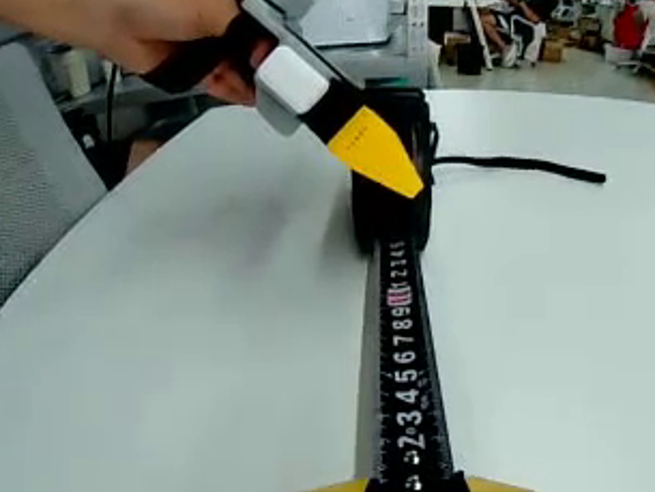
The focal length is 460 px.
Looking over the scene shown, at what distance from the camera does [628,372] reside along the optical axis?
160mm

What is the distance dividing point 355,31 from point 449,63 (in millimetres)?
3125

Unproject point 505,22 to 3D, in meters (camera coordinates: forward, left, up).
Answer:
(3.710, -1.589, 2.166)

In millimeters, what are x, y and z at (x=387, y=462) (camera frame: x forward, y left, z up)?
(117, -15, -61)

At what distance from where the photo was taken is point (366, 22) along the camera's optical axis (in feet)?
3.721

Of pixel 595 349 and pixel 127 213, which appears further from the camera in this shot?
pixel 127 213

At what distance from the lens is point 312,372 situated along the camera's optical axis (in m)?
0.193

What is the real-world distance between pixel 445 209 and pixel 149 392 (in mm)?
214

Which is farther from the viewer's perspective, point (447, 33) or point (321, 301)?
point (447, 33)

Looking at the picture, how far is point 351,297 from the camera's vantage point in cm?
23.3

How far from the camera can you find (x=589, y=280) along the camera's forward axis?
0.216 meters

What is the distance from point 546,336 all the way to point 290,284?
0.136 meters

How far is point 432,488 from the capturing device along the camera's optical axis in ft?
0.350

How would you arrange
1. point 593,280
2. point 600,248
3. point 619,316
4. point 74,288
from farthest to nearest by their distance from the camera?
point 74,288 > point 600,248 > point 593,280 > point 619,316

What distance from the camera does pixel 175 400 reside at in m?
0.188

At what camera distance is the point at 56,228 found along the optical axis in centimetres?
37.2

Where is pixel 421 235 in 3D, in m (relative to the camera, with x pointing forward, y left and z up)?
(0.242, -0.051, 0.006)

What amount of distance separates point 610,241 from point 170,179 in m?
0.370

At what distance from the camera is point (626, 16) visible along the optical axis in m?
3.670

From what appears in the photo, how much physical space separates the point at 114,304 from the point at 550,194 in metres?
0.305

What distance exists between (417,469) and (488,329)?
10.3cm

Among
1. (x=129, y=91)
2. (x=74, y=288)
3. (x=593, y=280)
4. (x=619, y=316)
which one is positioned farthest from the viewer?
(x=129, y=91)
